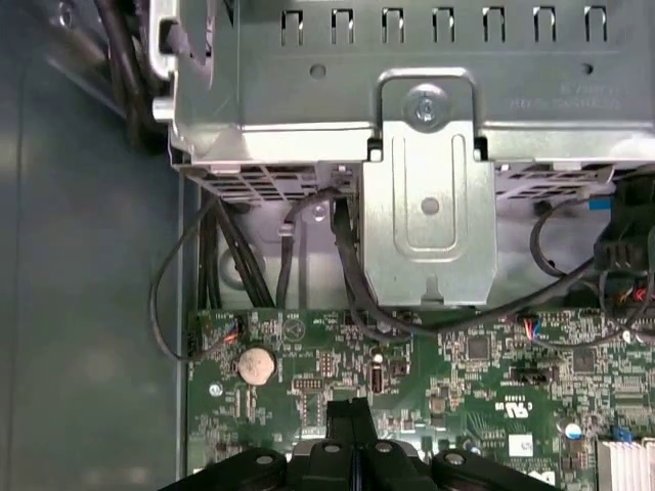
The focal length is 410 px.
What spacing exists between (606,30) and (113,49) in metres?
0.173

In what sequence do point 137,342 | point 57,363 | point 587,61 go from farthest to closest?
1. point 137,342
2. point 587,61
3. point 57,363

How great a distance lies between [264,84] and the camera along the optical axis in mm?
152

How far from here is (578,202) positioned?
23.7 cm

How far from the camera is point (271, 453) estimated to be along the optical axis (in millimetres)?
101

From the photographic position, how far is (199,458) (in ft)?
0.739

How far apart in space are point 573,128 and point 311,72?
100 millimetres

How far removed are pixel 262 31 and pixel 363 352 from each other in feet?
0.540

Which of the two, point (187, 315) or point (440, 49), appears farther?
point (187, 315)

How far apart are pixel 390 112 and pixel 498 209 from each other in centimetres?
12.4

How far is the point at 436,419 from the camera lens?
223mm

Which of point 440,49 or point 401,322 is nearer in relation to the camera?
point 440,49

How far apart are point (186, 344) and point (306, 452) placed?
0.137 metres

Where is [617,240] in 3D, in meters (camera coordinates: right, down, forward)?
(0.123, -0.004, 0.169)

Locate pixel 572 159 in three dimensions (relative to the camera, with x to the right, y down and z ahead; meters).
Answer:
(0.093, -0.034, 0.151)

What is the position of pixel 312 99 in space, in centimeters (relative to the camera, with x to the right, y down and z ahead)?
(-0.5, -5.6, 15.2)

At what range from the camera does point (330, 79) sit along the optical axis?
15.2 cm

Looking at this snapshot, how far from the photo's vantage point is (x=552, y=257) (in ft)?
0.789

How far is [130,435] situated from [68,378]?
0.053 m

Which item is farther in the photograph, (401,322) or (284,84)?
(401,322)

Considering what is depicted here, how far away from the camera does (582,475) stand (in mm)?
220

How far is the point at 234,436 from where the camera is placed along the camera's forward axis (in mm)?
226

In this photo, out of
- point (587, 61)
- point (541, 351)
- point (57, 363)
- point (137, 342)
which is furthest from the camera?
point (541, 351)
